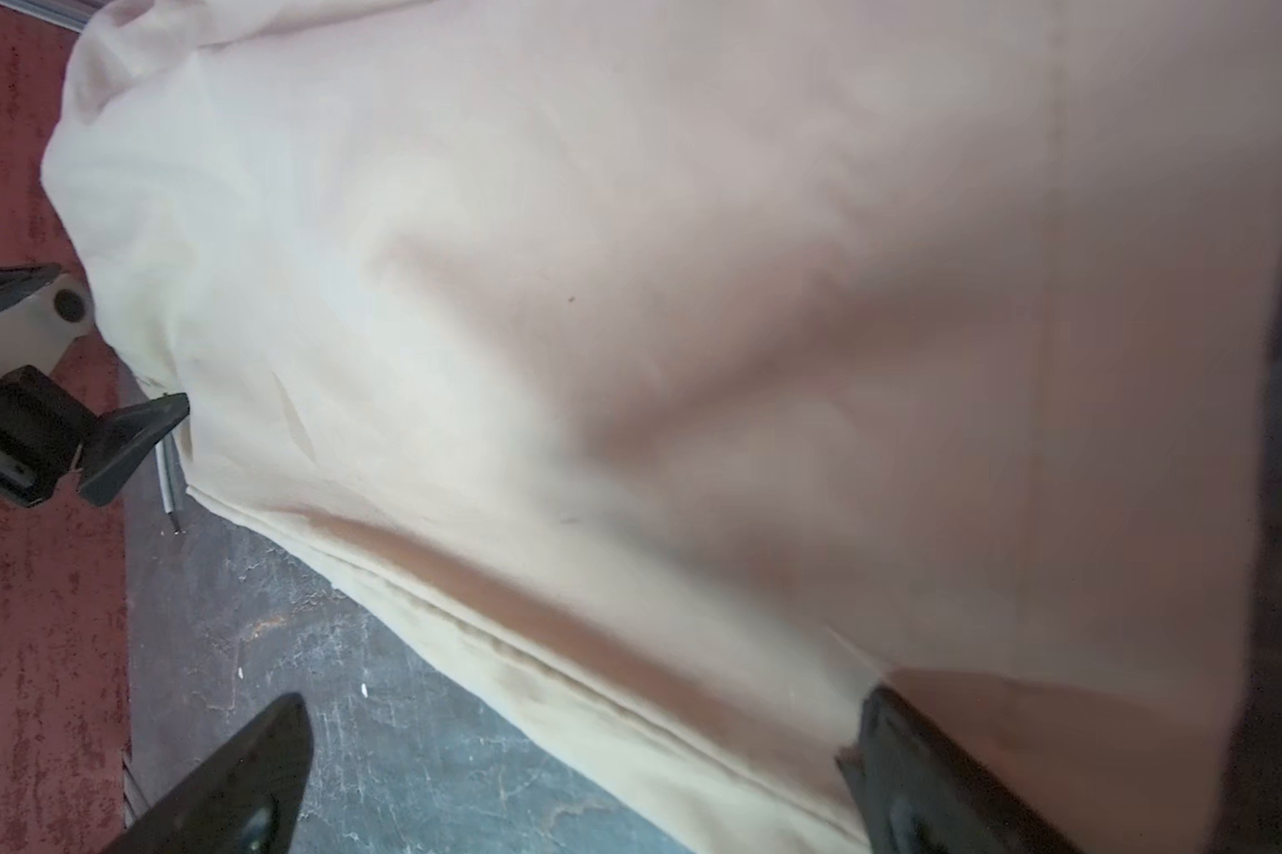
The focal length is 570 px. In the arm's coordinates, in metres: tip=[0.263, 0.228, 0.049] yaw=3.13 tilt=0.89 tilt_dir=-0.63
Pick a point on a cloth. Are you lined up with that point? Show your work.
Cloth: pixel (696, 283)
Spot straight below the gripper: (690, 660)
Error right in the image ≈ 0.006 m
Error up in the image ≈ 0.073 m
Image right, in the arm's axes = (cos(yaw), sin(yaw)) = (cos(3.13), sin(3.13)) = (-1.000, 0.012)
Image up, in the arm's axes = (-sin(yaw), cos(yaw)) = (-0.012, -1.000)
Move = error right * image right + error up * image up = 0.006 * (-1.000, 0.012) + 0.073 * (-0.012, -1.000) = (-0.007, -0.073) m
Target = tip + move = (0.263, 0.228) + (-0.007, -0.073) = (0.256, 0.155) m
Length of the move = sqrt((-0.007)^2 + (-0.073)^2) = 0.073 m
Lined up (within 0.02 m)? 0.073 >= 0.02, so no
